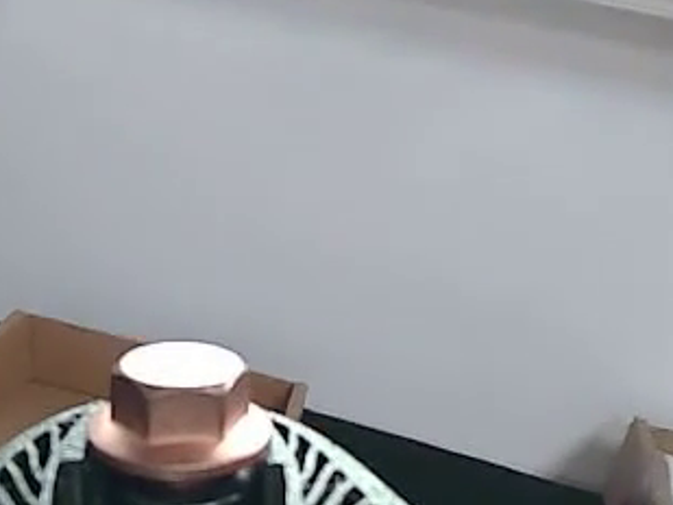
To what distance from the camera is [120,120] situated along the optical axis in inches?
20.29

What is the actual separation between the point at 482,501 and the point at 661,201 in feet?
0.57

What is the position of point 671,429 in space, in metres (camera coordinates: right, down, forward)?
(0.161, 0.086, 0.503)

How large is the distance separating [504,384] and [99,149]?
246mm

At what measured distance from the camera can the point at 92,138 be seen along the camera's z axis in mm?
522

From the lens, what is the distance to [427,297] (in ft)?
1.68

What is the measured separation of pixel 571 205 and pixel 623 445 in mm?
126

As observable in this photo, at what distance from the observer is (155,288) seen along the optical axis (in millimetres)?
544

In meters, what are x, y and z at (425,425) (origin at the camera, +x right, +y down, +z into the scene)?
(0.047, 0.093, 0.536)

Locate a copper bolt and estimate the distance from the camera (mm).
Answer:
[175, 397], 116 mm

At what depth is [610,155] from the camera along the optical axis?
0.47 metres

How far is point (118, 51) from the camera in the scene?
50.2 cm

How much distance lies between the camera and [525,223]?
1.598ft

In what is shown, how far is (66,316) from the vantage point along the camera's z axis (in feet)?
1.85
